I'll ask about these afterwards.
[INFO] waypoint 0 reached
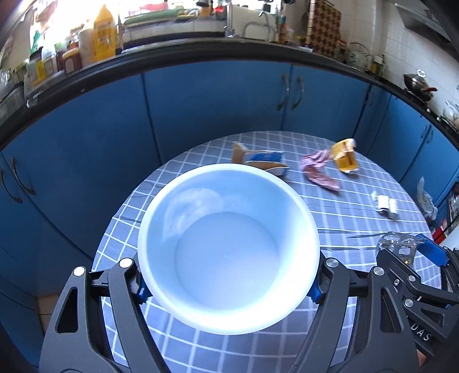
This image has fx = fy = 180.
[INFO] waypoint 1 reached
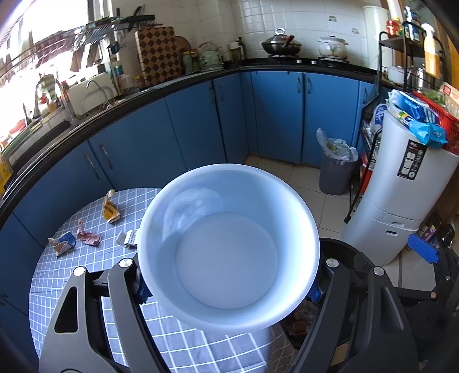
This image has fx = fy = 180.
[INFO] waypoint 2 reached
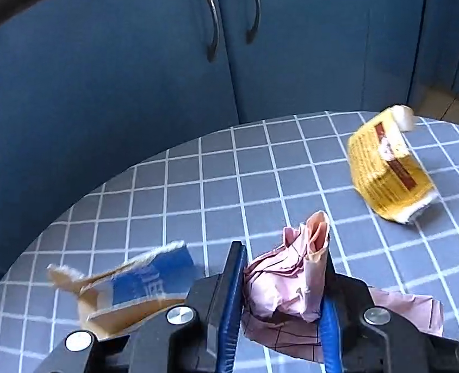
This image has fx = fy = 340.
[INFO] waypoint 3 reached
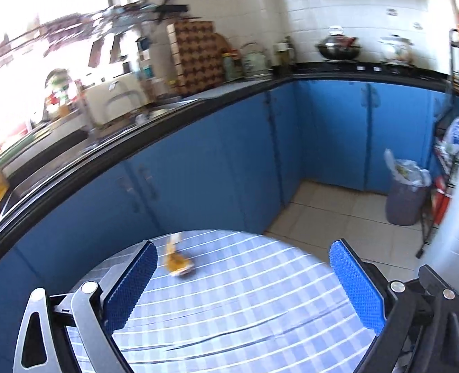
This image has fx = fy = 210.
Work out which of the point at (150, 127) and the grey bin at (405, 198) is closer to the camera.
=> Going with the point at (150, 127).
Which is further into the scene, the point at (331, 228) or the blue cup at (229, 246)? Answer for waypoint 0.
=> That's the point at (331, 228).
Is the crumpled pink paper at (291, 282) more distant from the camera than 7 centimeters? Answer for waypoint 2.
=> Yes.
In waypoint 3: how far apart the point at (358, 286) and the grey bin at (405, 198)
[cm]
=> That's roughly 116.2 centimeters.
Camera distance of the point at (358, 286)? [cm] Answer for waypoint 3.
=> Approximately 7.1 centimeters.
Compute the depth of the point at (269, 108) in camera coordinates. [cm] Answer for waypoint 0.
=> Estimated at 44.7 centimeters.
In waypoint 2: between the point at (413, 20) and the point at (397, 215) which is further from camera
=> The more distant is the point at (413, 20).
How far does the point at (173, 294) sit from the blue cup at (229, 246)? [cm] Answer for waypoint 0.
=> About 4.8 centimeters.
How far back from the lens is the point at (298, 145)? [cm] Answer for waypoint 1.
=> 125.2 centimeters.
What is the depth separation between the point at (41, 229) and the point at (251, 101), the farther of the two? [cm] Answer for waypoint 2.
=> About 14.3 centimeters further away.
